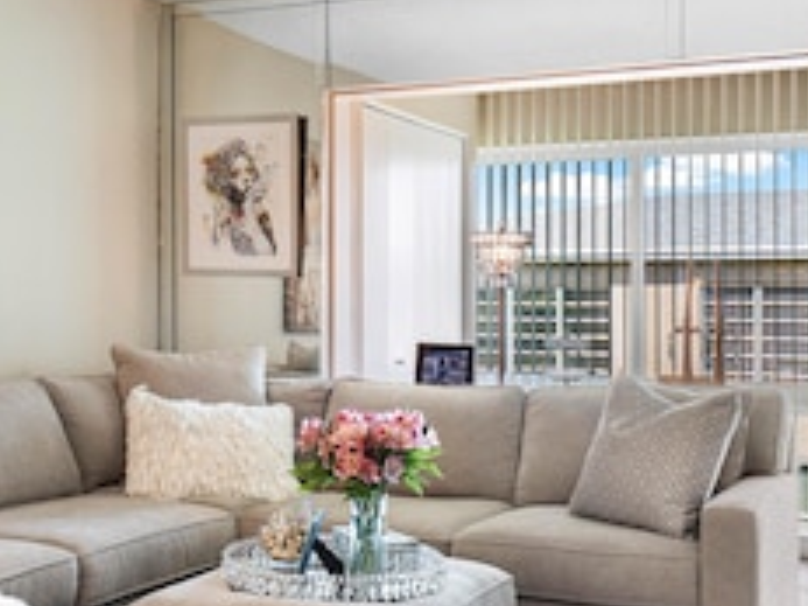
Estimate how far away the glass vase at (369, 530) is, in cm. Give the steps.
Endpoints: (367, 489), (367, 575)
True span ≈ 20.5 cm
Span in the image = 575 - 489 = 86 px
Focal length ≈ 1260 px
Distance from the camera = focal length * true span / span in the image = 1260 * 20.5 / 86 = 300.3 cm
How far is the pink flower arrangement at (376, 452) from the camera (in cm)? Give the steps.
Endpoints: (293, 452), (440, 452)
True span ≈ 34.6 cm
Span in the image = 440 - 293 = 147 px
Distance from the camera = focal length * true span / span in the image = 1260 * 34.6 / 147 = 296.6 cm
